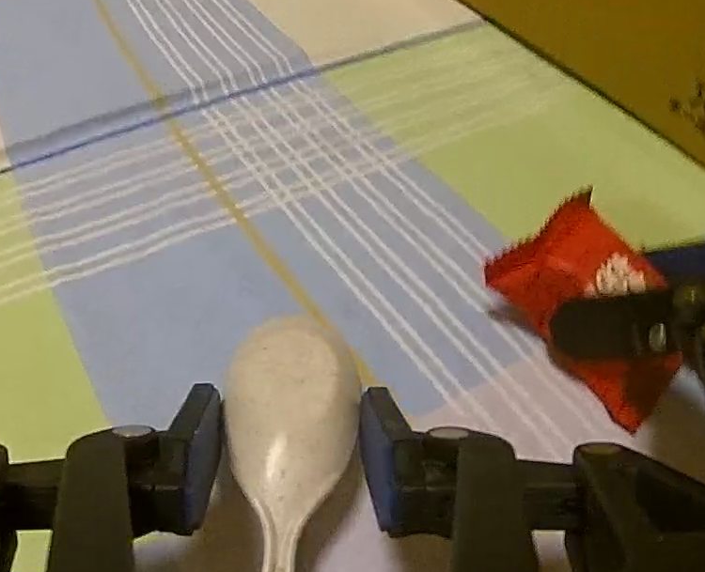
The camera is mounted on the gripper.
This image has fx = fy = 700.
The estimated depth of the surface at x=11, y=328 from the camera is eight inches.
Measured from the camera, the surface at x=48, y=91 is eleven inches away.
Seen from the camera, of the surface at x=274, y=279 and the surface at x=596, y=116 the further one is the surface at x=596, y=116.
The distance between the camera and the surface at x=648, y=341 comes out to six inches.
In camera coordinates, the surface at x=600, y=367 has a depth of eight inches.
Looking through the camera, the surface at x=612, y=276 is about eight inches away.
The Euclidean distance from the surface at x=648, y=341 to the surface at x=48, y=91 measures eleven inches.
